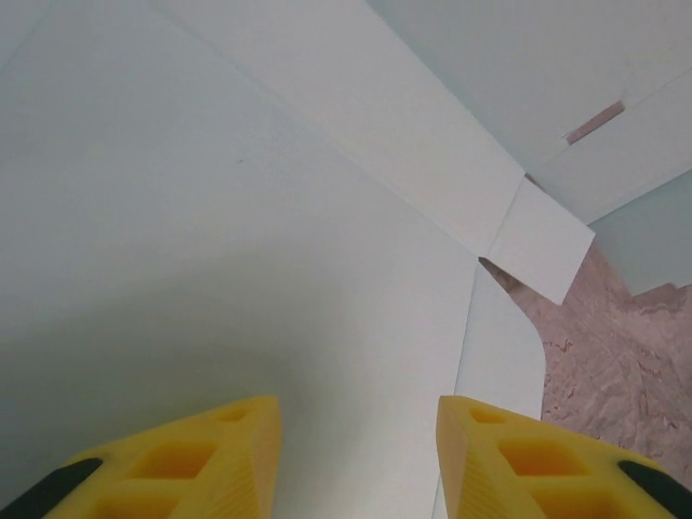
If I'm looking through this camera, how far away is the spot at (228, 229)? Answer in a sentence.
The spot at (228, 229) appears at a camera distance of 108 millimetres.
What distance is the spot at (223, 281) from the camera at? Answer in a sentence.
The spot at (223, 281) has a depth from the camera of 104 millimetres.
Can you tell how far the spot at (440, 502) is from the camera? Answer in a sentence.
In camera coordinates, the spot at (440, 502) has a depth of 132 millimetres.
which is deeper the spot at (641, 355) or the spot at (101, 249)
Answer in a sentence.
Of the spot at (641, 355) and the spot at (101, 249), the camera is farther from the spot at (641, 355).
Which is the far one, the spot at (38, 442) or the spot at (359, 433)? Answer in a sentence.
Comparing how far the spot at (38, 442) and the spot at (359, 433) are from the camera, the farther is the spot at (359, 433).
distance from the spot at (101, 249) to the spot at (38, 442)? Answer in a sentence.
Going straight from the spot at (101, 249) to the spot at (38, 442) covers 38 millimetres.
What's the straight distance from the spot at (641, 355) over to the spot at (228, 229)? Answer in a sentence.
The direct distance between the spot at (641, 355) and the spot at (228, 229) works out to 266 millimetres.
